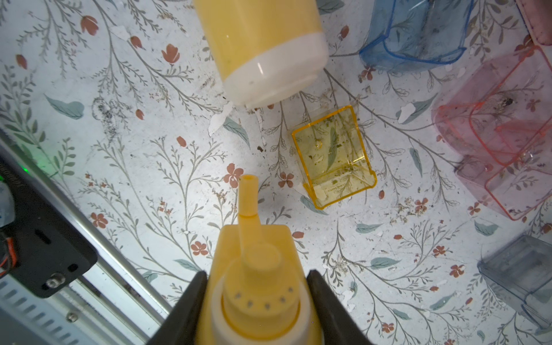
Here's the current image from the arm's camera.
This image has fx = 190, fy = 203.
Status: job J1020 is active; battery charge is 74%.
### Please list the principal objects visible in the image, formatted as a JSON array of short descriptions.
["yellow pump-top bottle", "yellow and white cylindrical object", "small transparent yellow container", "transparent blue container", "transparent pink containers", "transparent grey container", "black device with metal rails"]

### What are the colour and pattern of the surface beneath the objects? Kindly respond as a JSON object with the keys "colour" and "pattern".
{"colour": "white", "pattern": "floral, with leaves and branches"}

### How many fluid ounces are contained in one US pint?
One US pint contains 16 US fluid ounces.

### Okay, how far behind the spot at pixel <112, 161> does the spot at pixel <438, 287> sit?
~5.0 cm

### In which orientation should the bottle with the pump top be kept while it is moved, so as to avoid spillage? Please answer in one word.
Upright

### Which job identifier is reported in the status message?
Job J1020

